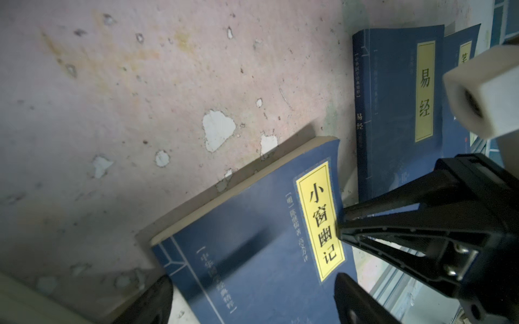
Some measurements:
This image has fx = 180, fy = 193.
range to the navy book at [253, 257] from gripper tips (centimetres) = 1.5
